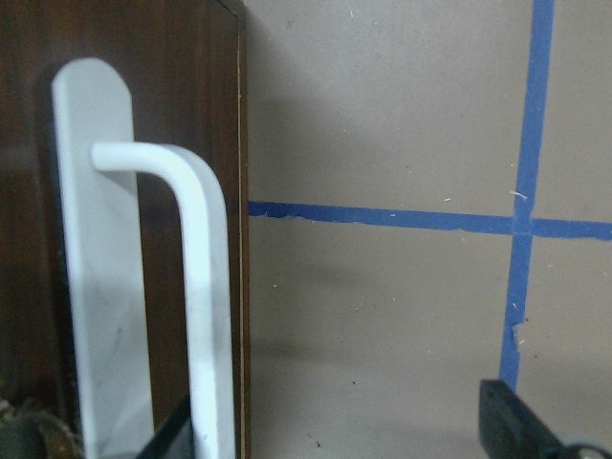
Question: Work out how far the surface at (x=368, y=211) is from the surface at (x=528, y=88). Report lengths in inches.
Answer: Approx. 4.2 inches.

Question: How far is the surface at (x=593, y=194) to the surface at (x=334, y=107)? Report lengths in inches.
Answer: Approx. 5.7 inches.

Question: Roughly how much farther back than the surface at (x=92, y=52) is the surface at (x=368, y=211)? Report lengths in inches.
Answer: Approx. 4.8 inches.

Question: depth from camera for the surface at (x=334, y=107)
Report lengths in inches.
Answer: Approx. 10.2 inches.

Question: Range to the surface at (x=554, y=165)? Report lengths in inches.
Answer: Approx. 9.1 inches.

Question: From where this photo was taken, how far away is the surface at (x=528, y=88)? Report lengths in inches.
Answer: Approx. 9.1 inches.

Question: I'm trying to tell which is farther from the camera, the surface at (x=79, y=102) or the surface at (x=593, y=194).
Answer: The surface at (x=593, y=194).

